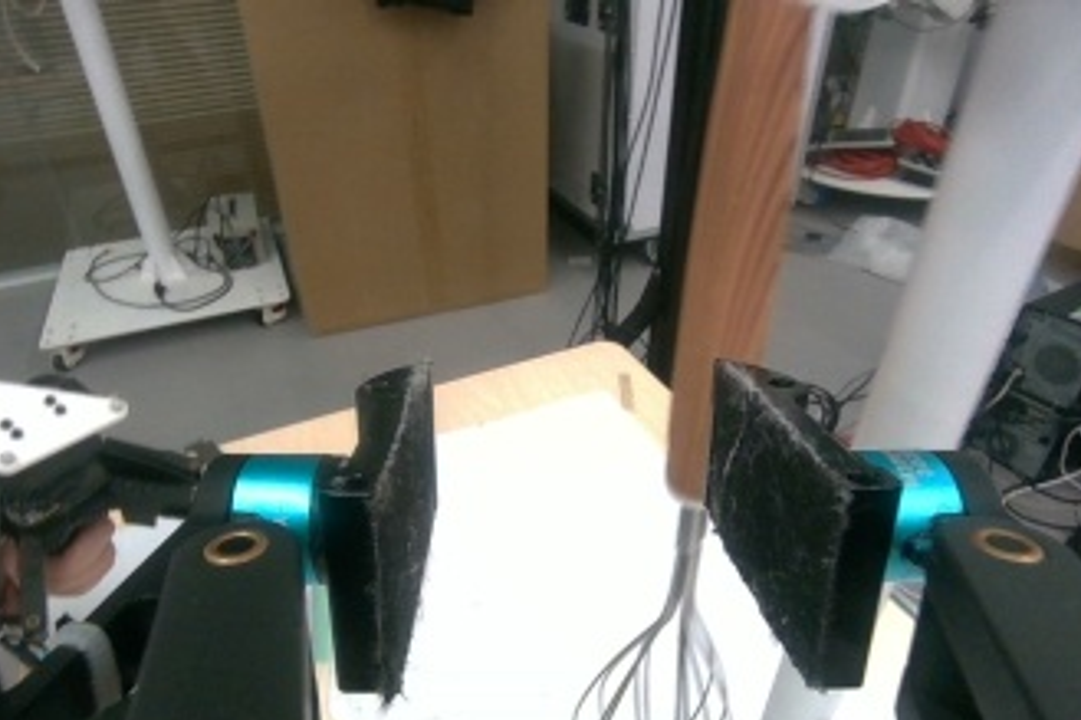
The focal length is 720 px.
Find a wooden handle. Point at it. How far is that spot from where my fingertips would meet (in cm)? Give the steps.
Where the fingertips would meet: at (556, 434), depth ≈ 11.2 cm
Wooden handle: at (747, 172), depth ≈ 12.5 cm
Ahead = object depth - fingertip depth = 12.5 - 11.2 = 1.3 cm
Right of the fingertips ≈ 3.4 cm
Down from the fingertips ≈ -4.5 cm
Total distance = sqrt(ahead^2 + right^2 + down^2) = sqrt(1.3^2 + 3.4^2 + (-4.5)^2) = 5.8 cm
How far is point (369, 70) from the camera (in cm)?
167.5
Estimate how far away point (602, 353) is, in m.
0.791
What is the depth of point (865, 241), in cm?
235.4
